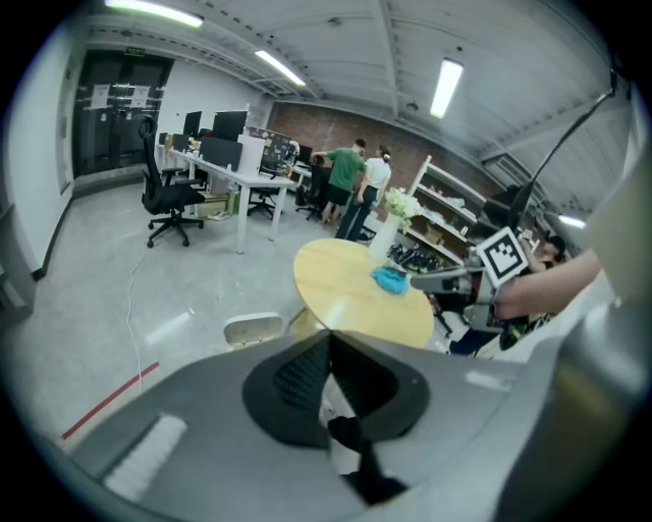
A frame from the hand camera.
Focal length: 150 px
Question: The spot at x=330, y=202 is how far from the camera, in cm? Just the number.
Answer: 260.6

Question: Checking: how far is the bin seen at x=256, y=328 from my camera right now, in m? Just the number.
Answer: 0.440

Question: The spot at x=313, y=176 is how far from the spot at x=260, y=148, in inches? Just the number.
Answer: 67.9

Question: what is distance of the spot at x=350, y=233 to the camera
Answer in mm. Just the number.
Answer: 2580

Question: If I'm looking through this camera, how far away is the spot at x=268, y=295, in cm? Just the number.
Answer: 119.7

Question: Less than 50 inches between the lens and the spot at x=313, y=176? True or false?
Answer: False

